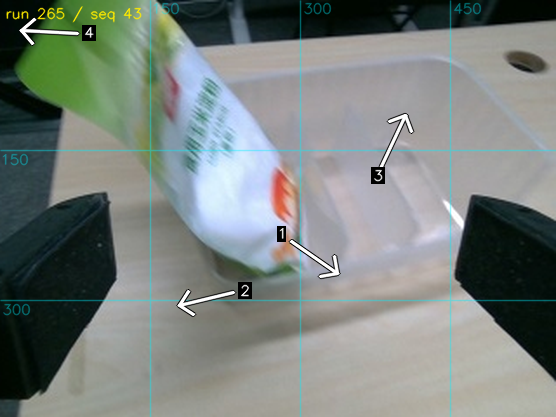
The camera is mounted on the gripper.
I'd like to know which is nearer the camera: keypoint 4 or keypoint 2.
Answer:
Keypoint 2.
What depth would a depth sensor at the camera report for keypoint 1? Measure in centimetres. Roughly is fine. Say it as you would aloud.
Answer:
Twenty-six centimetres.
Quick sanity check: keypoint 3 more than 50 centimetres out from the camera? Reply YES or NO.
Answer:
NO.
